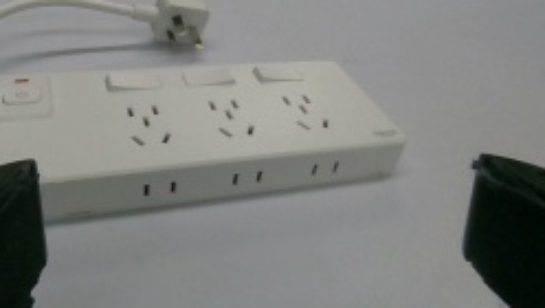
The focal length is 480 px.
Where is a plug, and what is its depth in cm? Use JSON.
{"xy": [179, 20], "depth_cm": 33.0}
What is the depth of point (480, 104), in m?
0.345
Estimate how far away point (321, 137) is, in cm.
24.8
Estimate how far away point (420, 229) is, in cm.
24.1
